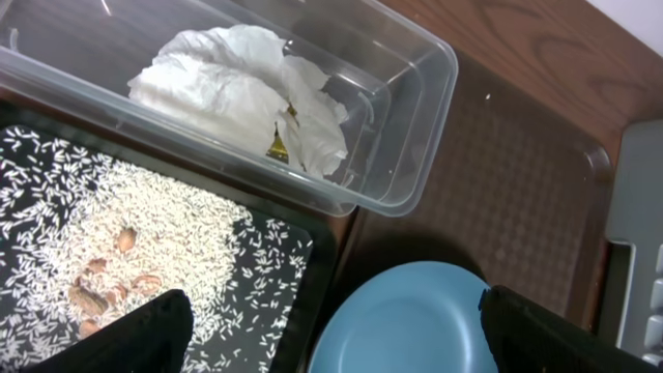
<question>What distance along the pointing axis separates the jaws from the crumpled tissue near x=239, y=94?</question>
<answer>It's 15.8 centimeters.</answer>
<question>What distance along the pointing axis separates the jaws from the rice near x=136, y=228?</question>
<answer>It's 14.4 centimeters.</answer>
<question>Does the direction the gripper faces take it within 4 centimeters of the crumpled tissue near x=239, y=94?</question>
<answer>no</answer>
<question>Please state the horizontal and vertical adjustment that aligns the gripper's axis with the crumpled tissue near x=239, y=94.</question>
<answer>The gripper should go 6.3 centimeters to the left and 2.9 centimeters up.</answer>
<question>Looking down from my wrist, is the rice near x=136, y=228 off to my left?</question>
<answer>yes</answer>
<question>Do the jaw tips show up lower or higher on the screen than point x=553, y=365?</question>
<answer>In the camera image, the jaw tips appear higher than point x=553, y=365.</answer>
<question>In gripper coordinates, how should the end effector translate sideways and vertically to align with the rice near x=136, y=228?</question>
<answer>The in-plane displacement from the gripper axis to the rice near x=136, y=228 amounts to 15.1 centimeters to the left and 6.9 centimeters down.</answer>
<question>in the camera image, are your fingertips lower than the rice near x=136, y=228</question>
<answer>Yes.</answer>
